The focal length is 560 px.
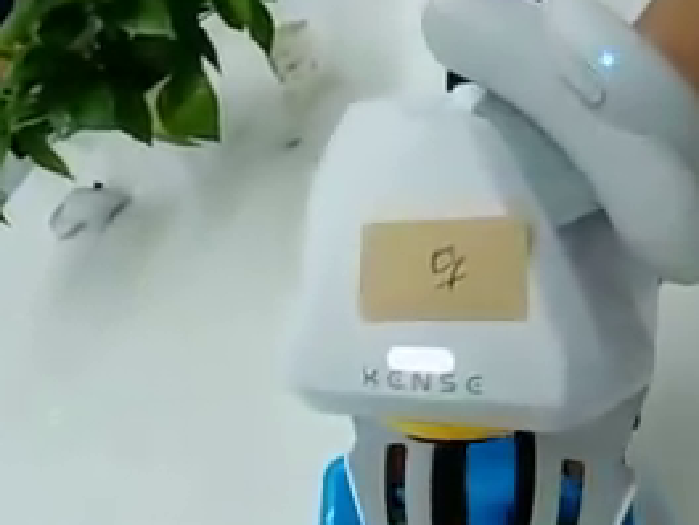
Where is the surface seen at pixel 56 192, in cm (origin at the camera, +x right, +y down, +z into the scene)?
(-48.4, -13.6, 83.2)

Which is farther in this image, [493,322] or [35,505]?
[35,505]

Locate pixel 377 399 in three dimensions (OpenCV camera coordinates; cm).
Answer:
(0.4, 2.1, 8.7)

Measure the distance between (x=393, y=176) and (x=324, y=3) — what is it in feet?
3.743

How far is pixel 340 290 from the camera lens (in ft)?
0.293

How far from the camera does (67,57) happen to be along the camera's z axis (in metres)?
0.433

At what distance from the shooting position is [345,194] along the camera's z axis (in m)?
0.094

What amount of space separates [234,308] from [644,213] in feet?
1.212

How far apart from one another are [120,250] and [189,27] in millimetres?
238

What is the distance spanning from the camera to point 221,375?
14.56 inches

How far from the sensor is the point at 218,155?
64.6 cm

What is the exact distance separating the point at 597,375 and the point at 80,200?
672mm

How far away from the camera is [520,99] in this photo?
0.264 feet

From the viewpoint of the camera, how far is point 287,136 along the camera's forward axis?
2.010 feet

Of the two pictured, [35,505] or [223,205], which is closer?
[35,505]

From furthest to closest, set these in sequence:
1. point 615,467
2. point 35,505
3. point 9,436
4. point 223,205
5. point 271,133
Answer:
1. point 271,133
2. point 223,205
3. point 9,436
4. point 35,505
5. point 615,467

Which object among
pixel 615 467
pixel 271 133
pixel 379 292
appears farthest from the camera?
pixel 271 133

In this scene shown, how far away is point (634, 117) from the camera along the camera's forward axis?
6.8 centimetres

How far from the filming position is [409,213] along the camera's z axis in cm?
8.7

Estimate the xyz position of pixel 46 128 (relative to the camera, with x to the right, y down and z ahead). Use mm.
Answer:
(-304, -145, 490)

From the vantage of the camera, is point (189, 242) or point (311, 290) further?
point (189, 242)

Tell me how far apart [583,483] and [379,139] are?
0.352ft

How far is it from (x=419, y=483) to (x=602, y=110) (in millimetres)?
123
